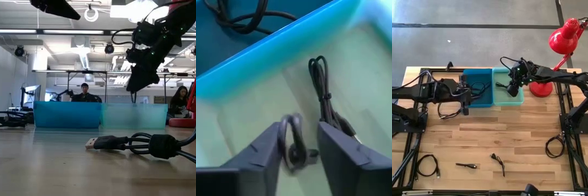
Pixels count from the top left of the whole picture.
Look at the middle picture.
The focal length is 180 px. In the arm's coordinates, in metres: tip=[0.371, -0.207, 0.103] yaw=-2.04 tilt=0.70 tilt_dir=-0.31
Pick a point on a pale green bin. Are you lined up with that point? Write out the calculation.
Pale green bin: pixel (379, 109)
Where the gripper would land if lowered straight down: (305, 142)
Error right in the image ≈ 0.091 m
Error up in the image ≈ 0.039 m
Image right, in the arm's axes = (cos(yaw), sin(yaw)) = (cos(-2.04), sin(-2.04)) = (-0.452, -0.892)
Image up, in the arm's axes = (-sin(yaw), cos(yaw)) = (0.892, -0.452)
Move = error right · image right + error up · image up = 0.091 · (-0.452, -0.892) + 0.039 · (0.892, -0.452) = (-0.006, -0.099) m
Target = tip + move = (0.371, -0.207) + (-0.006, -0.099) = (0.365, -0.306) m
Distance to move = √((-0.006)² + (-0.099)²) = 0.099 m
Lined up (within 0.02 m)? 0.099 ≥ 0.02, so no
